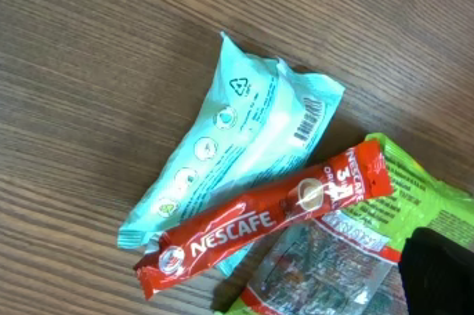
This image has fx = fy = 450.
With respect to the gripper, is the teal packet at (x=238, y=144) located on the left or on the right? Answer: right
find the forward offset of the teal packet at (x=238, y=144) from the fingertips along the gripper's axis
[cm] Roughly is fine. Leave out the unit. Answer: 12
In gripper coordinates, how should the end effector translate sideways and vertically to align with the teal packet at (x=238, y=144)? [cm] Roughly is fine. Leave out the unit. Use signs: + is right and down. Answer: 3, 5
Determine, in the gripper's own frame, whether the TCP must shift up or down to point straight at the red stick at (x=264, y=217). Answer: down
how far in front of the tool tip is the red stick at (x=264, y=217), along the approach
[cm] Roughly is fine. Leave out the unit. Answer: 11
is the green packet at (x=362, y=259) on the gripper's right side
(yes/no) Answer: yes
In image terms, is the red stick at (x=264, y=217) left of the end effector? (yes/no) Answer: no
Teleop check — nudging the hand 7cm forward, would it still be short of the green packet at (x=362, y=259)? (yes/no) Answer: yes
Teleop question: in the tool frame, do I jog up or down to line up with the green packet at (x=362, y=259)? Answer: down
